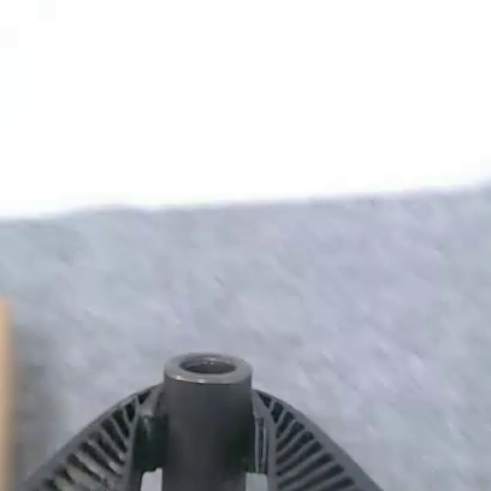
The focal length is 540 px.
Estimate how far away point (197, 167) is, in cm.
41.8
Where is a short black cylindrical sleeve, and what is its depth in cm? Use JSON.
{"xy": [203, 457], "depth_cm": 10.4}
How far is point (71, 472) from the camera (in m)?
0.086
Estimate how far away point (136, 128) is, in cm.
38.4
